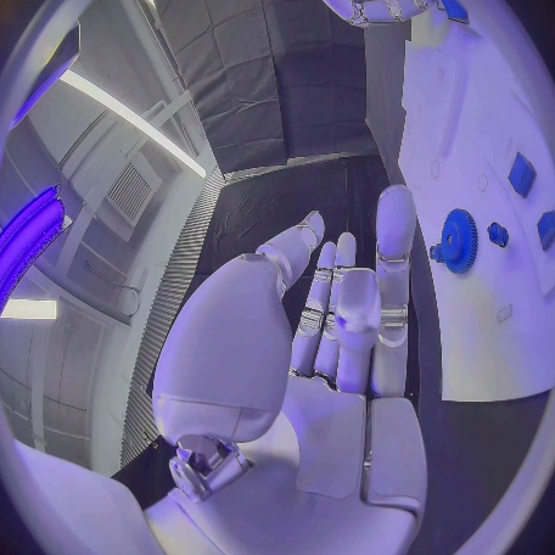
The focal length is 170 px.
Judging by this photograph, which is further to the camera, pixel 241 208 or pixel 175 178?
pixel 175 178

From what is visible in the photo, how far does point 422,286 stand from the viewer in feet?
0.76

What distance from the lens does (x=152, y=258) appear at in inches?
59.94

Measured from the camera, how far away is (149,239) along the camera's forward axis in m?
1.68

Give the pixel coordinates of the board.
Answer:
[471, 133]

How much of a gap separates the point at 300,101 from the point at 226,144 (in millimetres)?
683

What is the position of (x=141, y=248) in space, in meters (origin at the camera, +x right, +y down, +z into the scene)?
(-1.692, -0.291, 1.652)

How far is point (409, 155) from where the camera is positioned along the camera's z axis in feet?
0.73

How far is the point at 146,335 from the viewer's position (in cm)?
118.5

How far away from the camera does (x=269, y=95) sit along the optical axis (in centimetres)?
92.5

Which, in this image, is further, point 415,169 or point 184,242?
point 184,242

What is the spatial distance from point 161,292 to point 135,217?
86.9cm

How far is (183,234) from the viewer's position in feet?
4.82

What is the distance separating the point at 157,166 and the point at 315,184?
8.417 ft

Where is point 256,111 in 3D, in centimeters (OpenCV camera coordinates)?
(-16.4, -101.8, 102.5)

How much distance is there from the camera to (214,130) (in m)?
1.16

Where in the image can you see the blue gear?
(457, 241)

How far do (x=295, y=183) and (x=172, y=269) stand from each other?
121.2 centimetres

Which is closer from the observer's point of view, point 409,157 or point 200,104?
point 409,157
